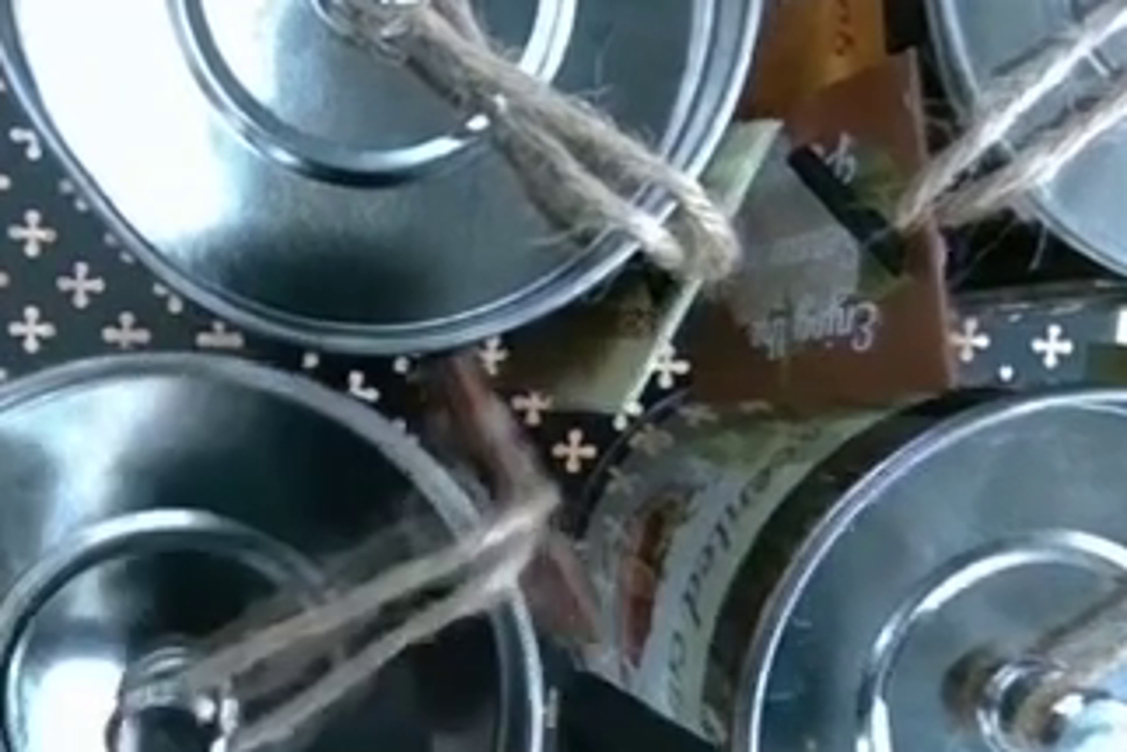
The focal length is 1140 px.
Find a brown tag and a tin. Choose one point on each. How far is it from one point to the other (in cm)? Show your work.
Brown tag: at (817, 337), depth ≈ 14.0 cm
Tin: at (8, 585), depth ≈ 12.3 cm
Difference across the image ≈ 9.8 cm
Depth difference = 14.0 - 12.3 = 1.7 cm
Distance = √(difference across the image² + depth difference²) = √(9.8² + 1.7²) = 9.9 cm
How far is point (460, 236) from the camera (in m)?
0.138
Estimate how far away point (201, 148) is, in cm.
13.7
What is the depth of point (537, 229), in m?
0.136
